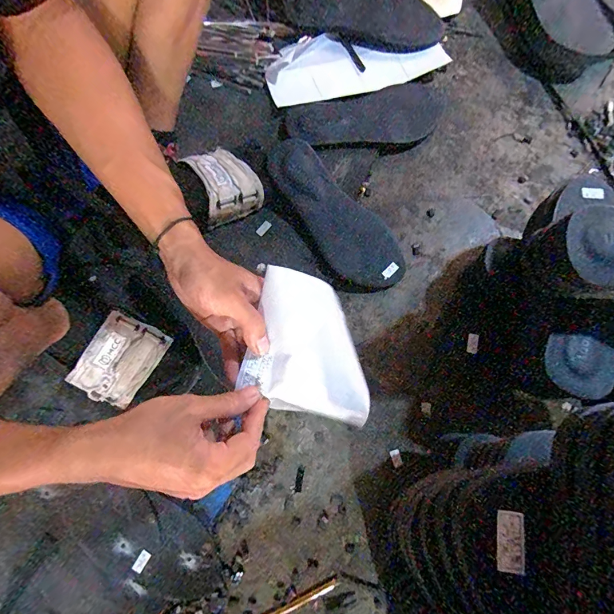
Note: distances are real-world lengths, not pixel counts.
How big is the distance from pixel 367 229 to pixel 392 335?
6.15 inches

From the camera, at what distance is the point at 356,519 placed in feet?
1.567

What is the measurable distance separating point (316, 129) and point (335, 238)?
0.177 meters

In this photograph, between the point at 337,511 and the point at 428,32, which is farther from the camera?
the point at 428,32

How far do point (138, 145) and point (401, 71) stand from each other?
469 millimetres

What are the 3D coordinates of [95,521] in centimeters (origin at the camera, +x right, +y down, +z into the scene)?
(-26.0, 26.5, 46.6)

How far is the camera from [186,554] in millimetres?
463

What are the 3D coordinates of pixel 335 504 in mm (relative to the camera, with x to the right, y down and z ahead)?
(37, 255, 483)

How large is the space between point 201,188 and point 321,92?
26.6 centimetres

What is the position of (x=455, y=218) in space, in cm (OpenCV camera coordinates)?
(22.2, -13.1, 56.9)

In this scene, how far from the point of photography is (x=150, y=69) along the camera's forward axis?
43.0 centimetres

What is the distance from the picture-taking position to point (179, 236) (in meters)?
0.341

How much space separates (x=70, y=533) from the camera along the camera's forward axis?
46.5 centimetres

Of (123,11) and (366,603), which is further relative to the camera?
(366,603)

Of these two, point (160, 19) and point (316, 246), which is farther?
point (316, 246)

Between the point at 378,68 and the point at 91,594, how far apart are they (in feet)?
2.732

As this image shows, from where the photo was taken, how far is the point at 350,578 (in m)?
0.460

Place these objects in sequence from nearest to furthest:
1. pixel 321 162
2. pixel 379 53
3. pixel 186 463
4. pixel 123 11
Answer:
1. pixel 186 463
2. pixel 123 11
3. pixel 321 162
4. pixel 379 53

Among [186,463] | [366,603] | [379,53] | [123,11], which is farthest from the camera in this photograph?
[379,53]

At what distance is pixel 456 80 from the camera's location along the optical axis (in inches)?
24.58

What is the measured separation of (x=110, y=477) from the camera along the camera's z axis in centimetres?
27.5

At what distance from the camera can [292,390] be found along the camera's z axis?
340 millimetres

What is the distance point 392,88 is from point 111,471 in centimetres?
63.7
